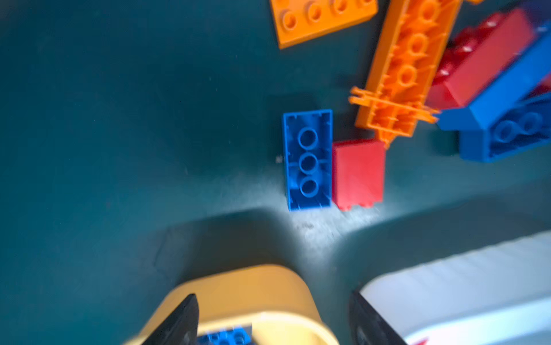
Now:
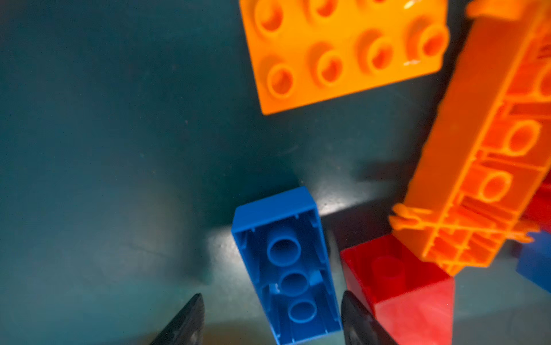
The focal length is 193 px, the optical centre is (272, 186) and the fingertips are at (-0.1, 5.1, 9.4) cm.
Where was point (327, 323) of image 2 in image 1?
[321, 198]
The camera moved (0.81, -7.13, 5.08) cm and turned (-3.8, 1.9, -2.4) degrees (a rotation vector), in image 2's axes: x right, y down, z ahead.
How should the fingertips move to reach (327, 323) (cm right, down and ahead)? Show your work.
Match in image 1: (321, 198)
Lens distortion: small
Without the rotation = (321, 198) rotated by (3.8, -1.9, 2.4) degrees = (314, 187)
Disparity in y = 187 - 323 = -136 px
Pixels from centre = 187 - 186 = 1 px
Depth = (focal length * move down - pixels from centre * move ahead) / disparity = (193 * (-7.13) - 1 * 5.08) / (-136) = (-1376.09 - 5.08) / (-136) = -1381.17 / (-136) = 10.2 cm
Right of the camera ≈ 2.9 cm
Down from the camera ≈ 6.7 cm
Offset = (right, down, depth) - fingertips = (2.9, 6.7, 10.2) - (-0.1, 5.1, 9.4) = (3.0, 1.6, 0.8) cm
Between the fingers? maybe
